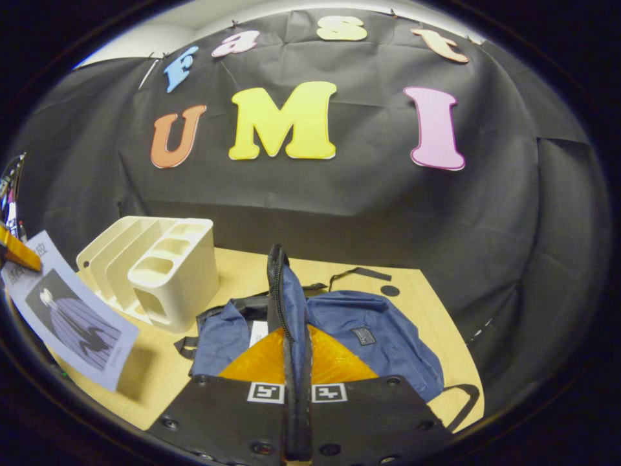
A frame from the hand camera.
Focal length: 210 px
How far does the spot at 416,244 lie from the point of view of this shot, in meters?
Approx. 0.607 m
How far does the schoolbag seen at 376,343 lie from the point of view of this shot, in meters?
Approx. 0.294 m
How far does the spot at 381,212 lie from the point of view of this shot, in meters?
Approx. 0.584 m
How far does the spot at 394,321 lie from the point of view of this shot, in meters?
Approx. 0.339 m
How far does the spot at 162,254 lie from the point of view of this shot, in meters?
Approx. 0.356 m
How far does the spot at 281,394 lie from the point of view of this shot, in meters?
Approx. 0.057 m
